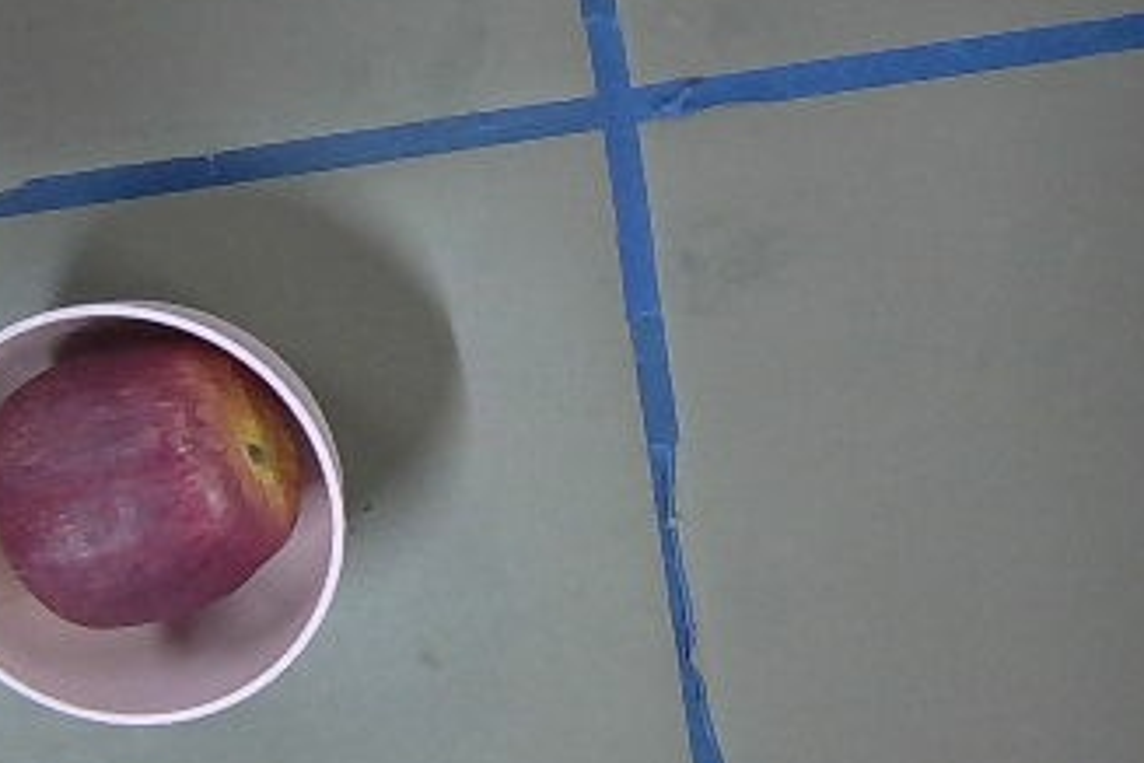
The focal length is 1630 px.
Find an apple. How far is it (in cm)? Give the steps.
Location: (141, 463)
Endpoints: (129, 340), (164, 621)
Size in the image = sqrt((164 - 129)^2 + (621 - 340)^2) = 283 px
Actual size ≈ 7.8 cm
Depth = focal length * actual size / size in the image = 1630 * 7.8 / 283 = 44.9 cm
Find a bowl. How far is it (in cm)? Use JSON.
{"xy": [166, 673], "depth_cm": 47.2}
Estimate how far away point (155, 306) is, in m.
0.443
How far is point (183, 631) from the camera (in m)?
0.480
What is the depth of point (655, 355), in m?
0.481
